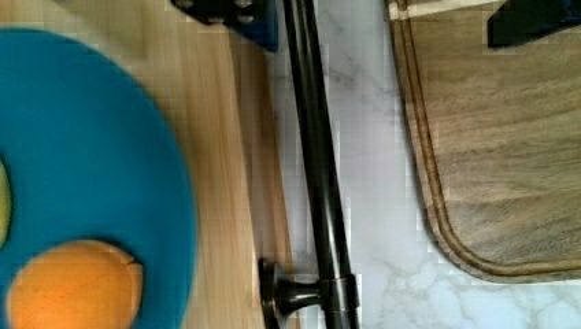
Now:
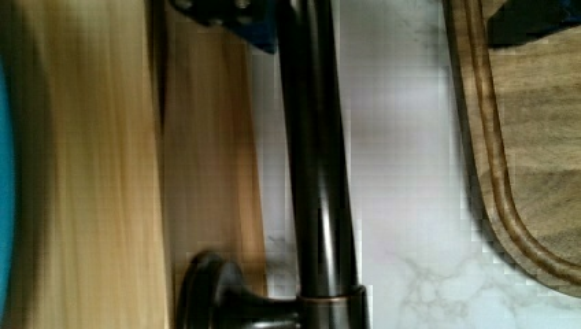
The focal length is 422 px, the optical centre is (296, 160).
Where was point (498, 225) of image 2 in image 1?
[440, 238]
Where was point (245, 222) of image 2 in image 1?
[280, 241]
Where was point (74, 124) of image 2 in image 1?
[208, 193]
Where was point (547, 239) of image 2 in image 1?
[472, 246]
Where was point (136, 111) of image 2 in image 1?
[238, 186]
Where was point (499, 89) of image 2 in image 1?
[438, 152]
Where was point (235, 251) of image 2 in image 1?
[276, 259]
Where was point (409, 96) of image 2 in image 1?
[383, 155]
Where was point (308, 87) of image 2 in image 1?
[319, 164]
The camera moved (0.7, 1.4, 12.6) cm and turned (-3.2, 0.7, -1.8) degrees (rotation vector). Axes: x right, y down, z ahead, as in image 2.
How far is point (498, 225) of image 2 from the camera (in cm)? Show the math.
Match in image 1: (440, 238)
Lens distortion: small
With the camera's turn undone = (440, 238) rotated by (3.2, -0.7, 1.8) degrees = (431, 218)
Parallax in x = 431 - 498 = -67 px
Pixels from centre = 431 - 296 = 135 px
Depth = (focal length * move right - pixels from centre * move ahead) / parallax = (422 * 0.7 - 135 * 12.6) / (-67) = (295.4 - 1701) / (-67) = -1405.6 / (-67) = 21.0 cm
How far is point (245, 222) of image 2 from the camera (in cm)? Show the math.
Match in image 1: (280, 241)
Lens distortion: small
With the camera's turn undone = (280, 241) rotated by (3.2, -0.7, 1.8) degrees = (273, 216)
Parallax in x = 273 - 245 = 28 px
Pixels from centre = 273 - 296 = -23 px
Depth = (focal length * move right - pixels from centre * move ahead) / parallax = (422 * 0.7 - (-23) * 12.6) / 28 = (295.4 - (-289.8)) / 28 = 585.2 / 28 = 20.9 cm
